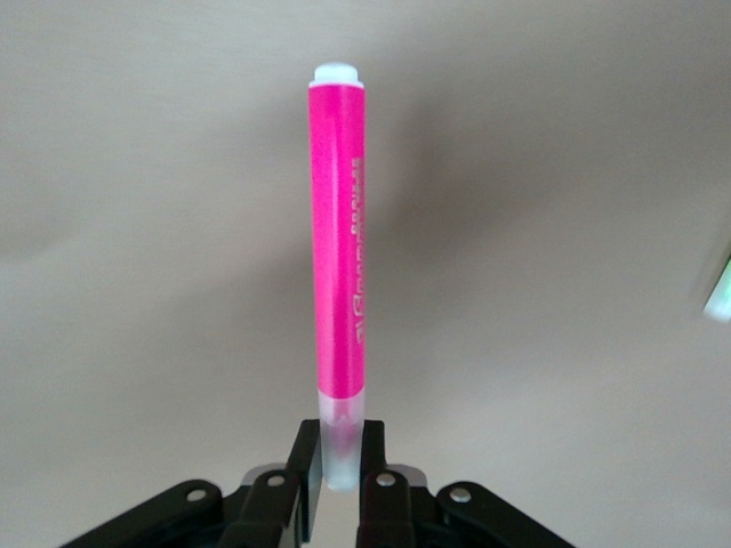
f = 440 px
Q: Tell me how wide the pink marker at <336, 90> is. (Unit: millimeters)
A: Around 14 millimeters, I'd say.
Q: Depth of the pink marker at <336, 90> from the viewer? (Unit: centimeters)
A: About 11.0 centimeters from the camera.
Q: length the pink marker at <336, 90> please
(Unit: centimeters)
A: I'd put the pink marker at <336, 90> at 12.6 centimeters.
